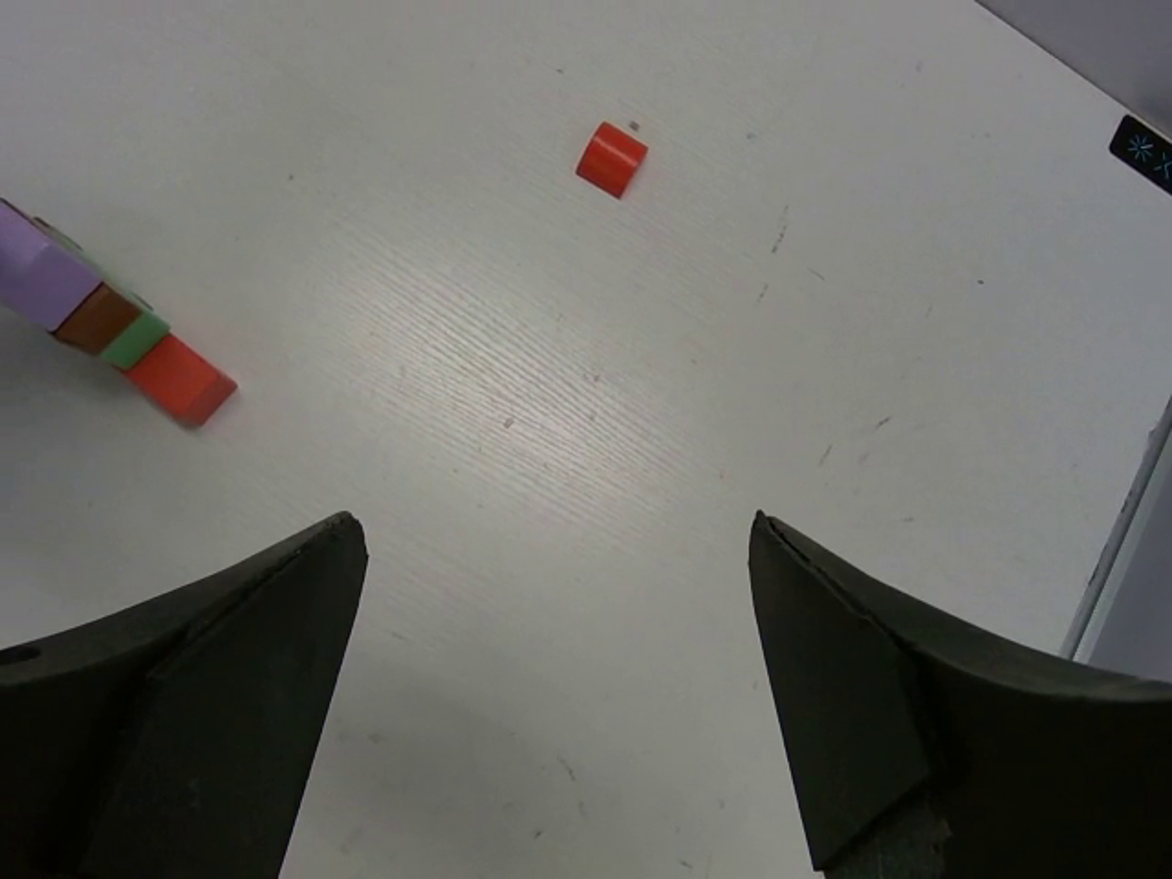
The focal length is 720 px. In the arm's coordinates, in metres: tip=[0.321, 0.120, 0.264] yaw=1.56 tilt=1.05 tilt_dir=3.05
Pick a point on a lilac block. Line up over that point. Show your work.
Lilac block: at (37, 270)
Spot straight below the gripper: (510, 551)
Error right in the picture ~ -0.189 m
Error up in the picture ~ 0.103 m
Picture right, in the arm's axes = (cos(yaw), sin(yaw)) = (cos(1.56), sin(1.56)) = (0.011, 1.000)
Picture up, in the arm's axes = (-sin(yaw), cos(yaw)) = (-1.000, 0.011)
Move = error right * picture right + error up * picture up = -0.189 * (0.011, 1.000) + 0.103 * (-1.000, 0.011) = (-0.105, -0.188) m
Target = tip + move = (0.321, 0.120) + (-0.105, -0.188) = (0.216, -0.068) m
Length of the move = sqrt((-0.105)**2 + (-0.188)**2) = 0.215 m
Lined up already (within 0.02 m)? 0.215 >= 0.02, so no
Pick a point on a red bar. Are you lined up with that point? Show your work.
Red bar: at (178, 379)
Spot straight below the gripper: (510, 551)
Error right in the picture ~ -0.167 m
Error up in the picture ~ 0.082 m
Picture right, in the arm's axes = (cos(yaw), sin(yaw)) = (cos(1.56), sin(1.56)) = (0.011, 1.000)
Picture up, in the arm's axes = (-sin(yaw), cos(yaw)) = (-1.000, 0.011)
Move = error right * picture right + error up * picture up = -0.167 * (0.011, 1.000) + 0.082 * (-1.000, 0.011) = (-0.084, -0.166) m
Target = tip + move = (0.321, 0.120) + (-0.084, -0.166) = (0.237, -0.046) m
Length of the move = sqrt((-0.084)**2 + (-0.166)**2) = 0.186 m
Lined up (within 0.02 m)? 0.186 >= 0.02, so no
